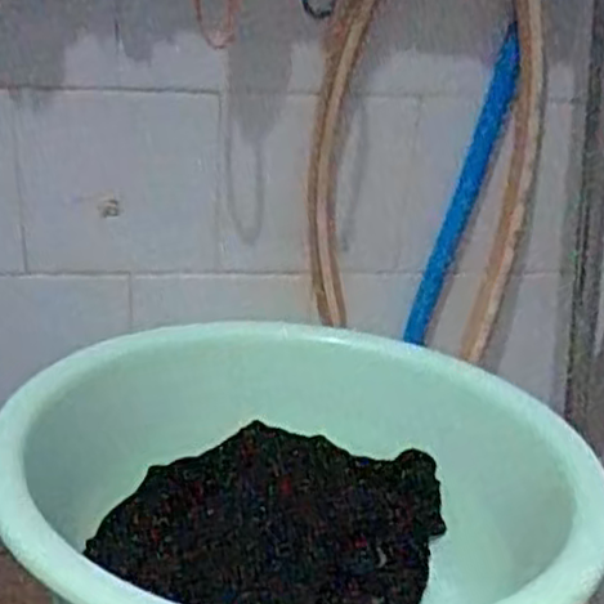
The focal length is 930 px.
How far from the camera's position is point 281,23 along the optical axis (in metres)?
0.620

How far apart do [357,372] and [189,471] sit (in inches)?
5.94

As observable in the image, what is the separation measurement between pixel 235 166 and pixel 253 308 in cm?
14.6

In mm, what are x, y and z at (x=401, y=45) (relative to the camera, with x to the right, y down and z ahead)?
(72, -185, 684)

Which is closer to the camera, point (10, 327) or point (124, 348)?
point (124, 348)

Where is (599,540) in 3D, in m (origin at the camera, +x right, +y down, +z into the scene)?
(0.156, 0.125, 0.489)

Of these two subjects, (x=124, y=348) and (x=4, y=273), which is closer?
(x=124, y=348)

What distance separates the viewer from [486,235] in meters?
0.742

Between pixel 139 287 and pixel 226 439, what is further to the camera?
pixel 139 287

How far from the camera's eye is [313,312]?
78.7cm

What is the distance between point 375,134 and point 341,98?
0.042 meters

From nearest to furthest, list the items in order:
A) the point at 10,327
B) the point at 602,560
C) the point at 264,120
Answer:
the point at 602,560 < the point at 264,120 < the point at 10,327

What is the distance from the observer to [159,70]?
2.120ft

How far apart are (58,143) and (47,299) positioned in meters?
0.157

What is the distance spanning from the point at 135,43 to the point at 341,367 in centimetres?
27.4

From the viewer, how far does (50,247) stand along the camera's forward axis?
734 mm

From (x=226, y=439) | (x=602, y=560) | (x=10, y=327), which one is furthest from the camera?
(x=10, y=327)

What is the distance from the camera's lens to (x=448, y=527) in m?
0.681

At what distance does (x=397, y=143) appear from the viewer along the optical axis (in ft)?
2.355

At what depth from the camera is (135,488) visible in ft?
2.043

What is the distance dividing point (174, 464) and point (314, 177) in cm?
23.7

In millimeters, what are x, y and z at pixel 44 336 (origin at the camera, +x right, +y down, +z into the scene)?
(-233, 31, 837)

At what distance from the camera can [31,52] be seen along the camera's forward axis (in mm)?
609
